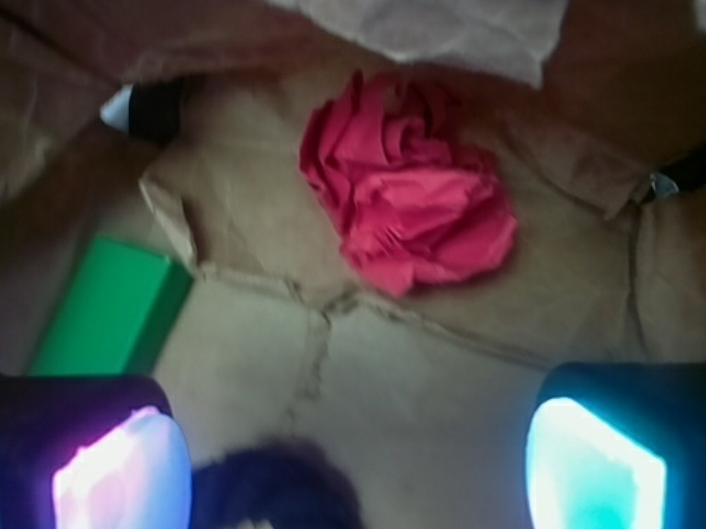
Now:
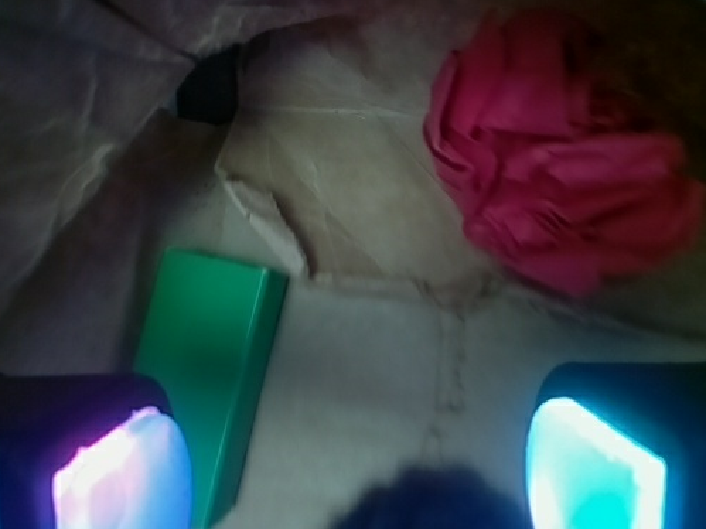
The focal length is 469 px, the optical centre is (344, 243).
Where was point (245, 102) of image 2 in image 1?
[184, 128]
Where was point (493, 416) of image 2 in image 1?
[342, 406]
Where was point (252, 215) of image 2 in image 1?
[158, 210]
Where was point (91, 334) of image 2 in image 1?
[27, 299]
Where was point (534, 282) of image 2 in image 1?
[387, 294]
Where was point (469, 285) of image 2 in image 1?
[336, 291]
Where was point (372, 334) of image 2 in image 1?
[254, 326]
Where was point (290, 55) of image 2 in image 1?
[222, 94]
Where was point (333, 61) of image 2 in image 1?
[256, 102]
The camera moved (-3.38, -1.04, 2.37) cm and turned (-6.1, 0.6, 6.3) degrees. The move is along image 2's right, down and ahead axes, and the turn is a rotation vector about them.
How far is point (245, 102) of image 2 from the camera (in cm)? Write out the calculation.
Match in image 1: (184, 128)
Lens distortion: small
Without the rotation = (184, 128) rotated by (6.1, -0.6, -6.3) degrees = (159, 92)
Shift in x = 159 - 245 = -86 px
Pixels from centre = 159 - 344 = -185 px
Depth = (focal length · move right - pixels from centre · move ahead) / shift = (469 · (-3.38) - (-185) · 2.37) / (-86) = (-1585.22 - (-438.45)) / (-86) = -1146.77 / (-86) = 13.3 cm
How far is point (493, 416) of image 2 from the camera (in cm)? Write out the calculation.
Match in image 1: (342, 406)
Lens distortion: small
Without the rotation = (342, 406) rotated by (6.1, -0.6, -6.3) degrees = (352, 351)
Shift in x = 352 - 493 = -141 px
Pixels from centre = 352 - 344 = 8 px
Depth = (focal length · move right - pixels from centre · move ahead) / shift = (469 · (-3.38) - 8 · 2.37) / (-141) = (-1585.22 - 18.96) / (-141) = -1604.18 / (-141) = 11.4 cm
